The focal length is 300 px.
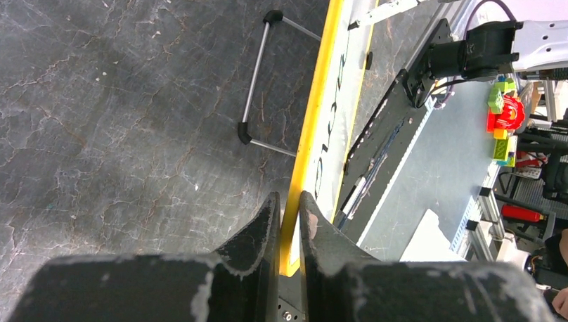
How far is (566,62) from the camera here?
42.4 centimetres

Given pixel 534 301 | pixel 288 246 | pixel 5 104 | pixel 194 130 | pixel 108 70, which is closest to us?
pixel 534 301

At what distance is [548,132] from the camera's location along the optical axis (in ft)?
10.068

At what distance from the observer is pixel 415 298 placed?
0.032 meters

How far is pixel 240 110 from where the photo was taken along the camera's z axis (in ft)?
1.116

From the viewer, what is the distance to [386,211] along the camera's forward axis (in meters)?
0.546

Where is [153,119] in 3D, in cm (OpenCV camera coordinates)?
(-12.1, -3.8, 28.5)

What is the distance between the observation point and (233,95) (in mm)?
333

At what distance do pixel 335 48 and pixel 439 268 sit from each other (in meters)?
0.134

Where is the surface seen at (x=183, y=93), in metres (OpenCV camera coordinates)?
(-0.098, -0.066, 0.300)

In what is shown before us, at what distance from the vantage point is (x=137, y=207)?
28.5cm

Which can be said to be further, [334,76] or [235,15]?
[235,15]

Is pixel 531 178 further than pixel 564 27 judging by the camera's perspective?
Yes

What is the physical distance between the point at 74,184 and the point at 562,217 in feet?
15.240

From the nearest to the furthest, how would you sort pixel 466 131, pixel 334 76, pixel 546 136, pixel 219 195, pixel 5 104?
pixel 334 76
pixel 5 104
pixel 219 195
pixel 466 131
pixel 546 136

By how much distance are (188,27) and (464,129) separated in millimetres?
689

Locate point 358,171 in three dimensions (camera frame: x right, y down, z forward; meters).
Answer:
(0.121, 0.016, 0.485)

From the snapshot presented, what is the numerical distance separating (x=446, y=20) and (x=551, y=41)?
215 millimetres

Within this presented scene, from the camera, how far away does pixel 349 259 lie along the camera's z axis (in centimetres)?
7.4

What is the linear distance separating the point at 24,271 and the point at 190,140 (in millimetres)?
165

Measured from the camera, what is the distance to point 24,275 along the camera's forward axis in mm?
240

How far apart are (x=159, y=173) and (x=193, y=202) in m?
0.047

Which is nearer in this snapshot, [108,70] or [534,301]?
[534,301]
